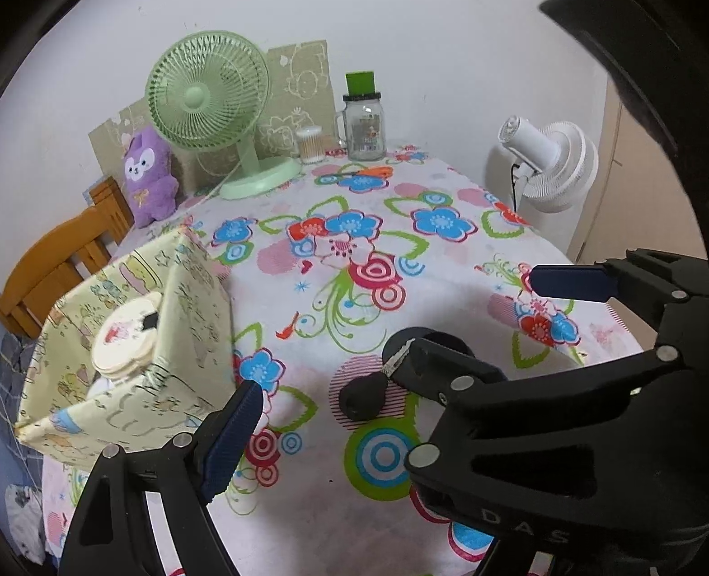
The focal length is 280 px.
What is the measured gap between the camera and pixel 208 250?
1.131ft

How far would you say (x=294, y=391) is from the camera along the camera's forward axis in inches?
7.43

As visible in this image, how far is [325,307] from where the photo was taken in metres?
0.244

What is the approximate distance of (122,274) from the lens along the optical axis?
0.187 m

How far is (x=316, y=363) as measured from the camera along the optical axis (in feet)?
0.670

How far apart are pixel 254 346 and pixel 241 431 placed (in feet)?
0.469

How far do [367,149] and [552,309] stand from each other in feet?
1.403

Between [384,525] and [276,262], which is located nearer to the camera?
[384,525]

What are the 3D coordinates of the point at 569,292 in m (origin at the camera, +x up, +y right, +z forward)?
(0.000, 0.114, 0.116)

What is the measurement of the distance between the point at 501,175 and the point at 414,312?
2.582 ft

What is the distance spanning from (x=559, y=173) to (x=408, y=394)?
680 mm

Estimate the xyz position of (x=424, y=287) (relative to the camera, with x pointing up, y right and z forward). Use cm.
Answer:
(0.1, 6.4, 24.9)

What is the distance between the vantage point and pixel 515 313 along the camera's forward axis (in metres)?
0.215

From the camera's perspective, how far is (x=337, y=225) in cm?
34.1

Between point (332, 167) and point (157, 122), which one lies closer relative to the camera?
point (157, 122)

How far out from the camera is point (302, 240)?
32.3cm

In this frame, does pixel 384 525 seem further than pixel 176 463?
Yes

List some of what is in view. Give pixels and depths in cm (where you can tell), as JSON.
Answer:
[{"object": "key", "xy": [362, 396], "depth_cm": 17.9}, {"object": "disc", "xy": [443, 339]}, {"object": "yellow patterned box", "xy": [127, 387], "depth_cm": 9.1}]
